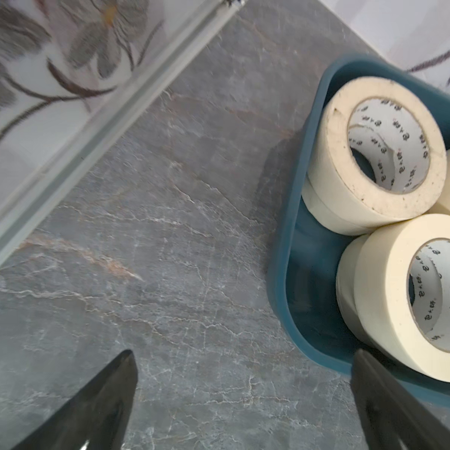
the dark teal storage box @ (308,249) distance from fingertips:
18.4 cm.
the art tape roll @ (376,122) distance from fingertips:
23.6 cm.
